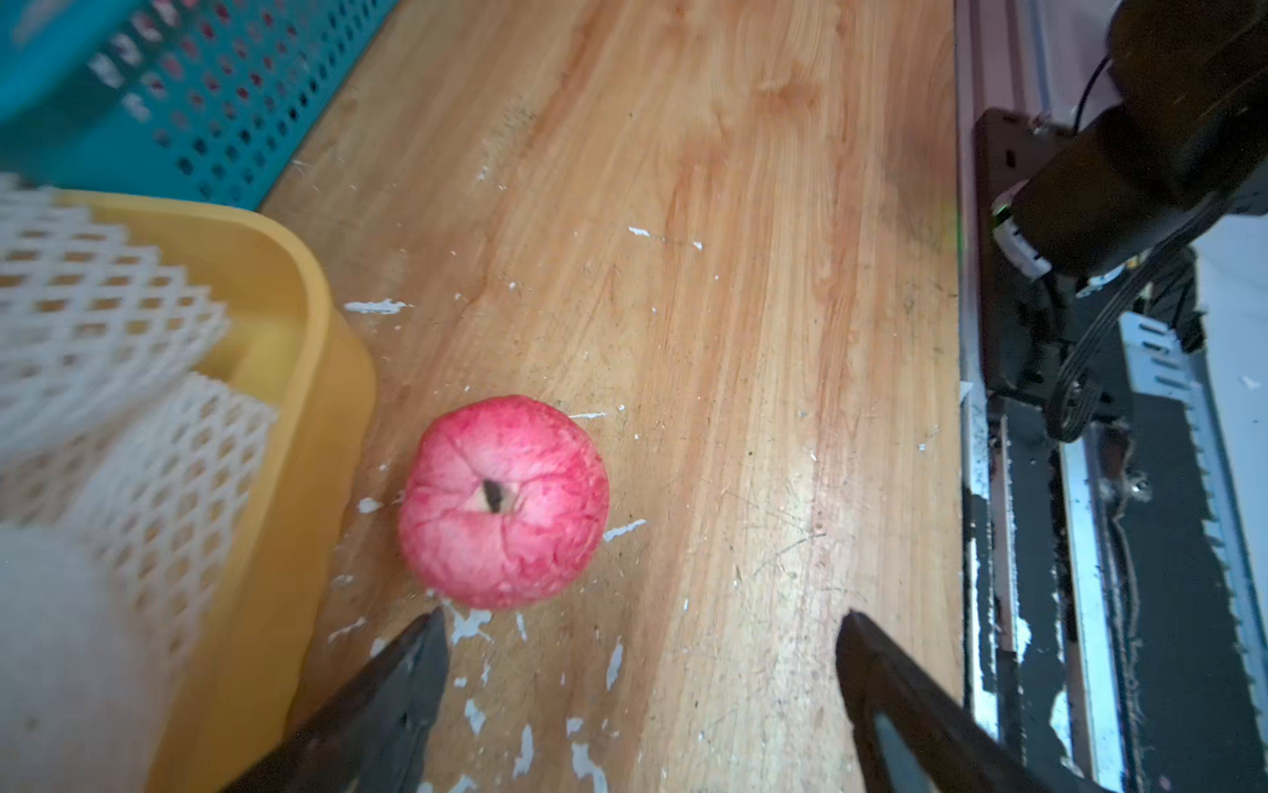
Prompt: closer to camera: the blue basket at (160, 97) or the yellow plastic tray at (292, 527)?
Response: The yellow plastic tray.

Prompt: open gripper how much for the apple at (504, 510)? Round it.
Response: ~6cm.

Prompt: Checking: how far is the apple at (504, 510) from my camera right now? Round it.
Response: ~13cm.

